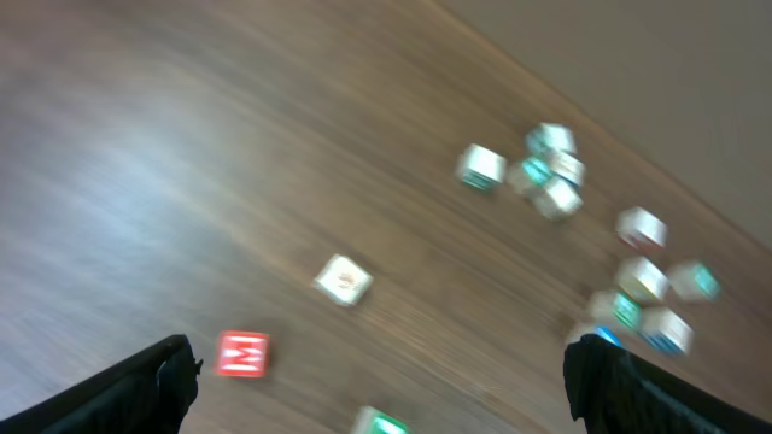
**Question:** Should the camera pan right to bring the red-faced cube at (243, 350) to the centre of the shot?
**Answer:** no

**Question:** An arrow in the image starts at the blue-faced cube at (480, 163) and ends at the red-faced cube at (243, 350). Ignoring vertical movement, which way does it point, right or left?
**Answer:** left

